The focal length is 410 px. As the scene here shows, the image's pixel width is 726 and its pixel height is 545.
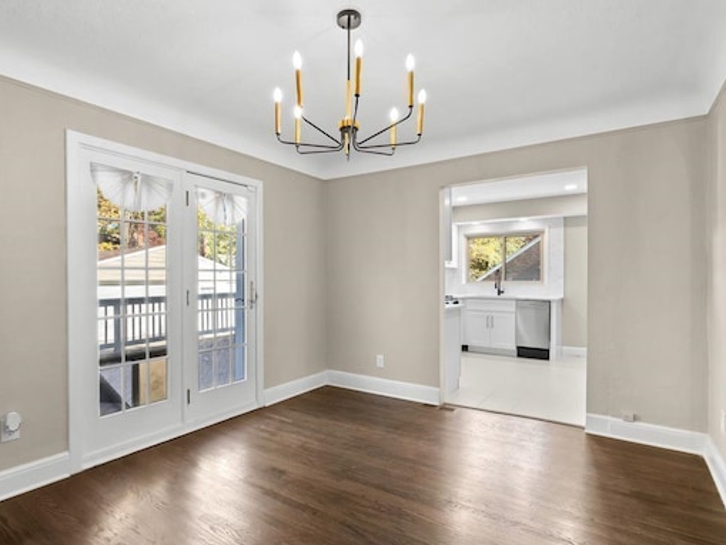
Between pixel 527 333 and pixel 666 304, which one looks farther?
pixel 527 333

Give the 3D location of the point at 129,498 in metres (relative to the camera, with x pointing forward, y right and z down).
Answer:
(2.33, -1.37, 1.32)

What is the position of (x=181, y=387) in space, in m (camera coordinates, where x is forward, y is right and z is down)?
(3.34, -1.50, 0.95)

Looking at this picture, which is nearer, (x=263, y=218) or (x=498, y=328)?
(x=263, y=218)

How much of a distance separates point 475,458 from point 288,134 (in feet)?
10.6

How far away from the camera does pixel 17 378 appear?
94.7 inches

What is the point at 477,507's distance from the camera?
2.31 meters

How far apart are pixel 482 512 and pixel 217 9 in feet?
9.77

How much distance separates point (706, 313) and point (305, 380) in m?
3.58

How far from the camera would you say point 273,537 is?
6.59ft

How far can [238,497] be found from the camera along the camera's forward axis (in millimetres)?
2368

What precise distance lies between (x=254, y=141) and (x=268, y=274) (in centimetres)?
130

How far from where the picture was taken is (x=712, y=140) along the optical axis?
294cm

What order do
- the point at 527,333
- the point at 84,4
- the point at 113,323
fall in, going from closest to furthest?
the point at 84,4 < the point at 113,323 < the point at 527,333

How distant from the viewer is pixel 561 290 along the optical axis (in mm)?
6831

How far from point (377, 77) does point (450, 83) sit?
20.6 inches

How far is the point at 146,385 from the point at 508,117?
3.67 meters

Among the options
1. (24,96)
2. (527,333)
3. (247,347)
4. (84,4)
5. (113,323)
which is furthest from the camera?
(527,333)

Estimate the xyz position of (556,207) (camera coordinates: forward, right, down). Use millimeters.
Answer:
(6746, 3064, -1027)

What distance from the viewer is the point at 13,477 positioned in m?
2.35

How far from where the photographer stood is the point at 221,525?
2090 mm

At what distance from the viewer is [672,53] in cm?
259

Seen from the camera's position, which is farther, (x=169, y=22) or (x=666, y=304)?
(x=666, y=304)
